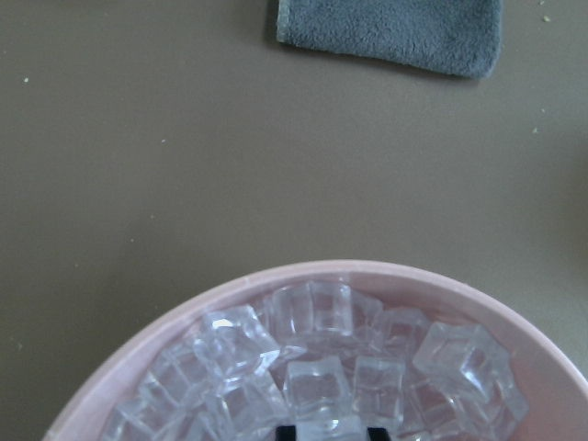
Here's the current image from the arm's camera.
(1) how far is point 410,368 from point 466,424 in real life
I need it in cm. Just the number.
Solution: 3.1
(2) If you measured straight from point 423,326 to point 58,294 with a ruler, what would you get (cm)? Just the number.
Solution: 17.6
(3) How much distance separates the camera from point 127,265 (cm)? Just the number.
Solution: 21.8
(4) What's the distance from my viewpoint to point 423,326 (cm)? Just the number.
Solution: 16.6
